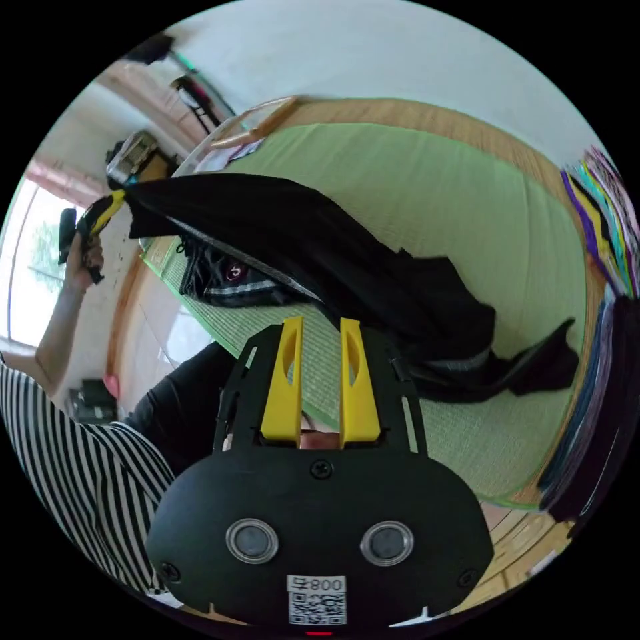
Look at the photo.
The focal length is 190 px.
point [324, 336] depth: 13.7 in
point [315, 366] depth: 13.6 in
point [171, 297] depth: 68.6 in
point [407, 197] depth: 13.6 in
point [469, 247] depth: 11.6 in
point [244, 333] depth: 15.8 in
